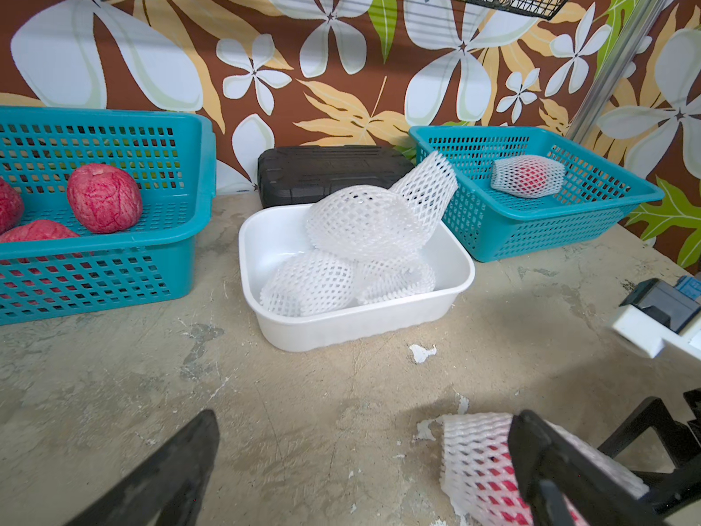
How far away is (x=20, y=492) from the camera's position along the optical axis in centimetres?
21.0

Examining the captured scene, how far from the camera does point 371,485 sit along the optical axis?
0.23 m

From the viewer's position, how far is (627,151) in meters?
0.60

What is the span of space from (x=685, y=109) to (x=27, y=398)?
3.192ft

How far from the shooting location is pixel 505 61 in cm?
52.5

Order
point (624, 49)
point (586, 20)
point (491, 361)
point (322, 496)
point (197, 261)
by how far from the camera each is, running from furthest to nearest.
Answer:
point (624, 49)
point (586, 20)
point (197, 261)
point (491, 361)
point (322, 496)

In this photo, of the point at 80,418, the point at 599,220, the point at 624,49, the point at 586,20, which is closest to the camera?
the point at 80,418

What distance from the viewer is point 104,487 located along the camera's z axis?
0.21 meters

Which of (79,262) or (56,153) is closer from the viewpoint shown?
(79,262)

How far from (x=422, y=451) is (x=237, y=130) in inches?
18.34

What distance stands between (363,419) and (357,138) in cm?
43.2

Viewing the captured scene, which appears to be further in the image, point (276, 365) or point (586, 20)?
point (586, 20)

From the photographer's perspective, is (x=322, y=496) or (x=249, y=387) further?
(x=249, y=387)

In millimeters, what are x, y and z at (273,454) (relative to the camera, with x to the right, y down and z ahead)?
(-59, 140, 238)

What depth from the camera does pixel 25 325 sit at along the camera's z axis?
29.2 cm

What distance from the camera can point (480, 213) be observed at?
0.39m

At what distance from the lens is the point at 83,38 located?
35.6 centimetres

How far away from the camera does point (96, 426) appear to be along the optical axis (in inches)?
9.46

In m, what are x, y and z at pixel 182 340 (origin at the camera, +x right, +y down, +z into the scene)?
(-0.161, 0.070, 0.298)

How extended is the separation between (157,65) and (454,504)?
546 millimetres

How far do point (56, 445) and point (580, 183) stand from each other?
2.512 ft

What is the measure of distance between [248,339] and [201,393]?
58 millimetres

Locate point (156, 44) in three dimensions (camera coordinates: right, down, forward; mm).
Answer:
(-237, -252, 377)
